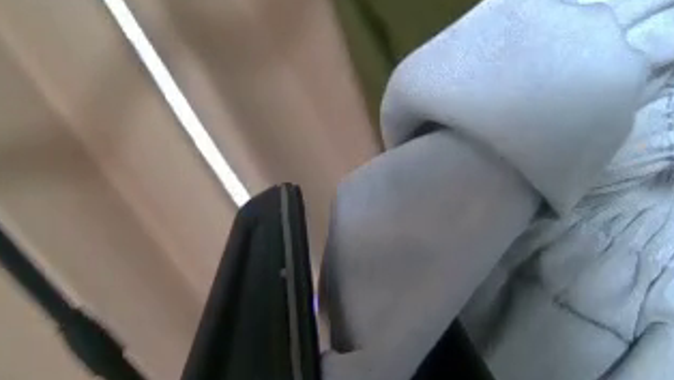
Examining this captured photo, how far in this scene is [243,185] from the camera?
0.76m

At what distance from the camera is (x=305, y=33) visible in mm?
683

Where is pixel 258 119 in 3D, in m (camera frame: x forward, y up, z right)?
(0.709, 0.071, -0.081)

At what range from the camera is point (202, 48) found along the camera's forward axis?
653 millimetres

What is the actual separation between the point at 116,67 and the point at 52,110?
7.4 centimetres

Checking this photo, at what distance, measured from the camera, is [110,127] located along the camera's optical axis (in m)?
0.66

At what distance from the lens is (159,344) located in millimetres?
826

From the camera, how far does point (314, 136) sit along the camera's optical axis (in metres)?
0.76

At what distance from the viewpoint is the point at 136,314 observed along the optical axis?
2.597 ft

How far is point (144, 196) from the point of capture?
28.13 inches

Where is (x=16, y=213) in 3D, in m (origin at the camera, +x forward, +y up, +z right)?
(0.678, -0.023, -0.326)

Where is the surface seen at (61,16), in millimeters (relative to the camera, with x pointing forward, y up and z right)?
(593, 151, -239)

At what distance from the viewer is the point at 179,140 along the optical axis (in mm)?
693
